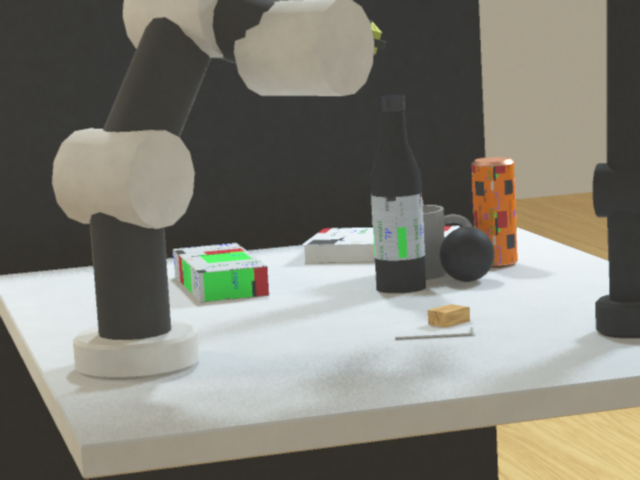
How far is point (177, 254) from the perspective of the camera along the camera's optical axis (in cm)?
227.3

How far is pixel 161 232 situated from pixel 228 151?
79.4 cm

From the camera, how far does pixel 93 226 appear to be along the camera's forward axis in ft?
5.853

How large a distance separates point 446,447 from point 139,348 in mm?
1061

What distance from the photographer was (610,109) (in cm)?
181.9

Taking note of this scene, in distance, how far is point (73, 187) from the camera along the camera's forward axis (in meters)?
1.774

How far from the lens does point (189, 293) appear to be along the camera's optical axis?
219.7 centimetres

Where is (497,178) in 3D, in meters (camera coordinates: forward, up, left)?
(2.227, 0.076, -0.220)

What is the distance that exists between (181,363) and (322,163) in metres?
0.877

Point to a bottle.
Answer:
(397, 205)

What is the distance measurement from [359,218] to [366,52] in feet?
2.803

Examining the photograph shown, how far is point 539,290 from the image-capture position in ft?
6.871

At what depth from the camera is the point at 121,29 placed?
8.247 ft

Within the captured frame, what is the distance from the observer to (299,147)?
2606mm

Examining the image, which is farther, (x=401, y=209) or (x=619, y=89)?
(x=401, y=209)

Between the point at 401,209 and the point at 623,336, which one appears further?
the point at 401,209

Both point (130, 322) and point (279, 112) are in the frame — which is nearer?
point (130, 322)

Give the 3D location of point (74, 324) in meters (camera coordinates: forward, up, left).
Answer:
(2.050, -0.096, 0.280)

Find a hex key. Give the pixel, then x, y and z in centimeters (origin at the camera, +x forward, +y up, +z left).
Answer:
(437, 336), at (187.5, -10.1, -12.3)
